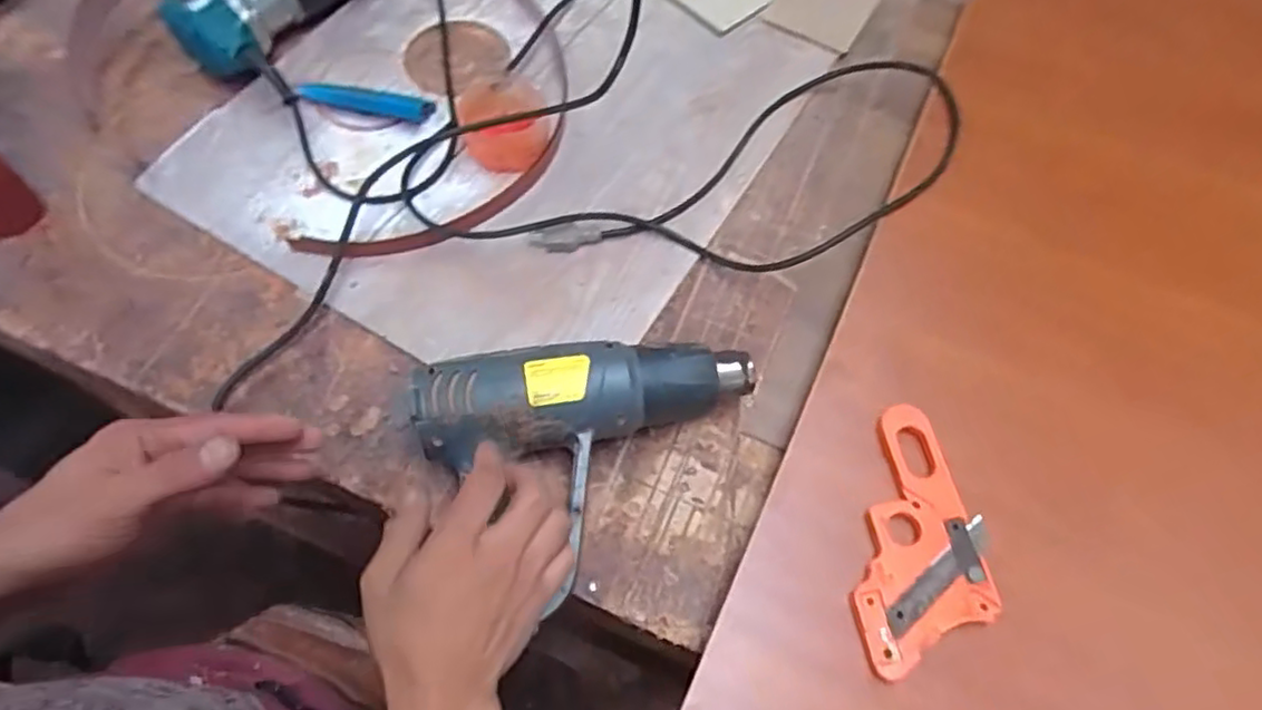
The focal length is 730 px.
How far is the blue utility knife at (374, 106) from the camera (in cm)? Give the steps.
Edge pixels: (296, 91), (434, 114)
Actual size parallel to the image plane ~ 13.6 cm
Apparent size = sqrt((434 - 296)**2 + (114 - 91)**2) = 140 px
Depth = focal length * actual size / apparent size = 730 * 13.6 / 140 = 70.9 cm
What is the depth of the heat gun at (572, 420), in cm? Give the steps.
Edge pixels: (410, 390), (754, 387)
Actual size parallel to the image plane ~ 25.2 cm
Apparent size = sqrt((754 - 410)**2 + (390 - 387)**2) = 344 px
Depth = focal length * actual size / apparent size = 730 * 25.2 / 344 = 53.5 cm
